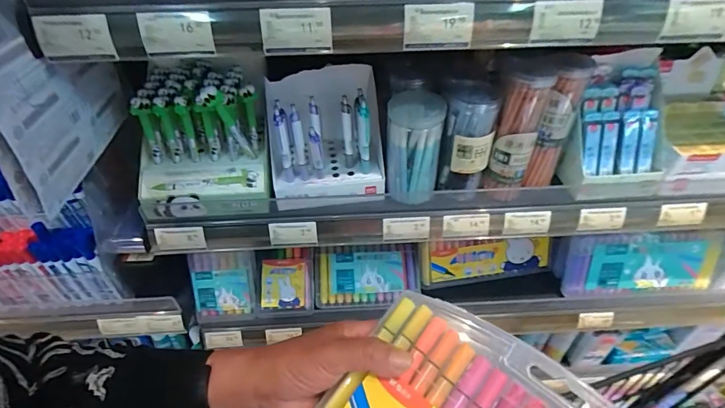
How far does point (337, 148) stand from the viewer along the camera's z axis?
601 millimetres

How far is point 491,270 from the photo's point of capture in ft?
2.50

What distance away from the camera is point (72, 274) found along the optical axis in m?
0.62

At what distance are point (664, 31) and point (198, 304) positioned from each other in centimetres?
74.9

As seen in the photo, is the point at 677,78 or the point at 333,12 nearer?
the point at 333,12

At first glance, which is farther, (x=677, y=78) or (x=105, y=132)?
(x=677, y=78)

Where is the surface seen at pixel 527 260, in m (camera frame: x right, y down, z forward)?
(0.321, 0.109, 0.767)

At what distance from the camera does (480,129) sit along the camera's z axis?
0.49 meters

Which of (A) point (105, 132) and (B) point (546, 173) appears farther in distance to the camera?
(B) point (546, 173)

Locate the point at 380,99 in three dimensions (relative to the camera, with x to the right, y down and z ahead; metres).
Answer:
(0.029, -0.164, 0.620)

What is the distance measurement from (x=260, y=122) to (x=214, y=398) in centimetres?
40.3

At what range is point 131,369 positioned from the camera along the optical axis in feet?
1.10

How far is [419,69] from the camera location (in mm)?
568

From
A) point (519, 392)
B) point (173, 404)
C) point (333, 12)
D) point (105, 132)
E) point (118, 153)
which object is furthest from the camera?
point (118, 153)

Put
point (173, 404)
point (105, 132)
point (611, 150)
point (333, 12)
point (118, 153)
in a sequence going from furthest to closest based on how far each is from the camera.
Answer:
1. point (118, 153)
2. point (611, 150)
3. point (105, 132)
4. point (333, 12)
5. point (173, 404)

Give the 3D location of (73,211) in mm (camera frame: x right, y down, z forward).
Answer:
(-438, 11, 598)

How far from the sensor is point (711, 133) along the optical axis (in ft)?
1.82

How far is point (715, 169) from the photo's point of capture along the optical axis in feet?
1.76

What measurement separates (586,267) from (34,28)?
83.7cm

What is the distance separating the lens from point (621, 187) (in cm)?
55.1

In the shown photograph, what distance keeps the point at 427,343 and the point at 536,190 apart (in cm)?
32.2

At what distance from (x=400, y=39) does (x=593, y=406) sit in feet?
1.13

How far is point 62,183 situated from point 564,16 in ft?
1.69
